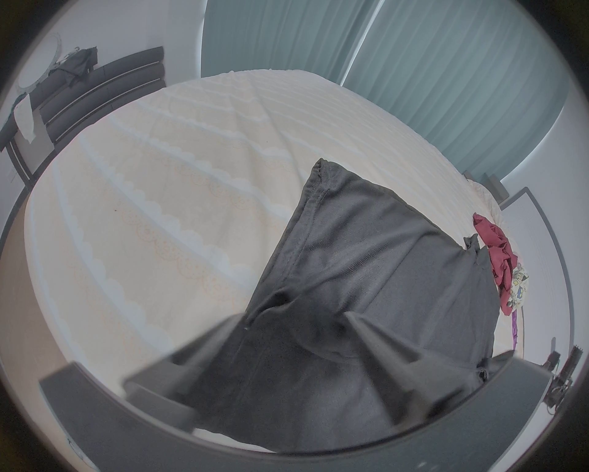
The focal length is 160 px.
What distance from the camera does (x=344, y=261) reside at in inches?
5.70

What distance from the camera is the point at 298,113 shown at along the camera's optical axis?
30.6cm

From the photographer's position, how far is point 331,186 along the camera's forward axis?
0.186m

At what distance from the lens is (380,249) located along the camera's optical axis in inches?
6.49

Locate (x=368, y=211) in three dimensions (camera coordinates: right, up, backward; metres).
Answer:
(0.094, 0.030, -0.189)

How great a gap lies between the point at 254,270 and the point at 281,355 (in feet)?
0.227

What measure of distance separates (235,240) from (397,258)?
17.6 cm

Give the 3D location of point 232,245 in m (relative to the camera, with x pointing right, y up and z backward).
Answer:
(-0.053, -0.008, -0.132)

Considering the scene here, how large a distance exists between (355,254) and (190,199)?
0.569 feet

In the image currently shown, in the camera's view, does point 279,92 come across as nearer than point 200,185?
No

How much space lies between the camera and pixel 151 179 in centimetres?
13.7

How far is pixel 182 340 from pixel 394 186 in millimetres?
365

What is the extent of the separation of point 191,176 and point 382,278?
0.233 metres

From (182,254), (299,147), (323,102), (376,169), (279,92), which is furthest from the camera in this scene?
(323,102)

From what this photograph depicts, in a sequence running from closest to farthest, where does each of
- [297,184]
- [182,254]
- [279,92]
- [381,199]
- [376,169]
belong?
[182,254]
[297,184]
[381,199]
[376,169]
[279,92]

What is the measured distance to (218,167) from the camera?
0.169 meters

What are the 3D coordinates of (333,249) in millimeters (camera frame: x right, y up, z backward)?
(38, -13, -150)

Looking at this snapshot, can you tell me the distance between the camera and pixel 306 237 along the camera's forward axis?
0.146 m

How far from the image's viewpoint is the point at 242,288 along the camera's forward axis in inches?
4.66

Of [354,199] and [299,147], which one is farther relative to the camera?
[299,147]

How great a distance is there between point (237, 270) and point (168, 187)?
0.120 metres

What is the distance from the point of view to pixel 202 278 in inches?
4.44

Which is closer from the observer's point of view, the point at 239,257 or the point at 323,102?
the point at 239,257
